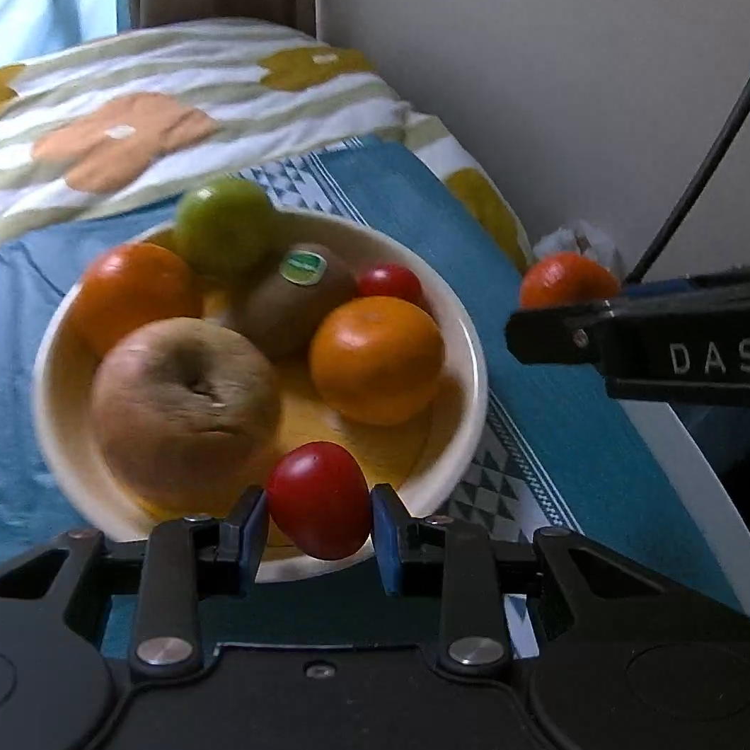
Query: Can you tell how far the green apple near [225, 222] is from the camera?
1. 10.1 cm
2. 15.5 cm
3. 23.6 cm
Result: 3
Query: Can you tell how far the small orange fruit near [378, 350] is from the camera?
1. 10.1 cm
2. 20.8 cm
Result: 2
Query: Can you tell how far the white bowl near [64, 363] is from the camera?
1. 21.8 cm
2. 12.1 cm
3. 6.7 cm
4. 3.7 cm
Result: 1
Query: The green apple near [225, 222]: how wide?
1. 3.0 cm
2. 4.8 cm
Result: 2
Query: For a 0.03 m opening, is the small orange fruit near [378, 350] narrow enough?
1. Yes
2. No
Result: 2
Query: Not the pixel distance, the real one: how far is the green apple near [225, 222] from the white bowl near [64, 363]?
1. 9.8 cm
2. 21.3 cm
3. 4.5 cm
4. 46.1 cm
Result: 1
